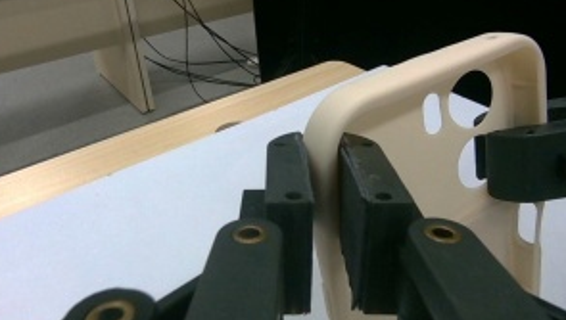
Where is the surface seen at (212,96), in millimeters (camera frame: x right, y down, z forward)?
(-325, -293, 1906)

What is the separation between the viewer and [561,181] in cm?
12.9

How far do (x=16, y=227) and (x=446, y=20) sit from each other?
41.84 inches

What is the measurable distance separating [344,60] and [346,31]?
104mm

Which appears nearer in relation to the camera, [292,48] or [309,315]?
[309,315]

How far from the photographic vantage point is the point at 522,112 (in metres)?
0.142

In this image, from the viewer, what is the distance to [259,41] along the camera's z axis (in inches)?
55.65

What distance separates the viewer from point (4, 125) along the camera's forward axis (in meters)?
1.759

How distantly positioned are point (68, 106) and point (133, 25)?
1.921 ft

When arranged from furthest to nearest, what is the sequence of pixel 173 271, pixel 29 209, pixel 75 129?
pixel 75 129
pixel 29 209
pixel 173 271

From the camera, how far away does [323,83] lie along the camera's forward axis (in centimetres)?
59.6

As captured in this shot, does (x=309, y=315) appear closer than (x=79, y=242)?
Yes

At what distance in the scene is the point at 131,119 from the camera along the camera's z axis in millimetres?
1777

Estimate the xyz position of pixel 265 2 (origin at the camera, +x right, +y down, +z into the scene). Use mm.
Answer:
(-56, -517, 1342)

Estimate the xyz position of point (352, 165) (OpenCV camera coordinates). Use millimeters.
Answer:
(15, 1, 88)

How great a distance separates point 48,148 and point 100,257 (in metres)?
1.506

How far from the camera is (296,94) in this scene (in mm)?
570

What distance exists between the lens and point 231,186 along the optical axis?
392mm

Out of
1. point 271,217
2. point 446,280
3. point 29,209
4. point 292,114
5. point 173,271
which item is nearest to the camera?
point 446,280

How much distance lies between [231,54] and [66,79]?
2.788 ft

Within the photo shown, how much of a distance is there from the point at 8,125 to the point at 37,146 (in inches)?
10.41

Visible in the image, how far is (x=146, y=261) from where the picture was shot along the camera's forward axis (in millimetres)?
320

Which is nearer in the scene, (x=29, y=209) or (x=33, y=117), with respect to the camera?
(x=29, y=209)
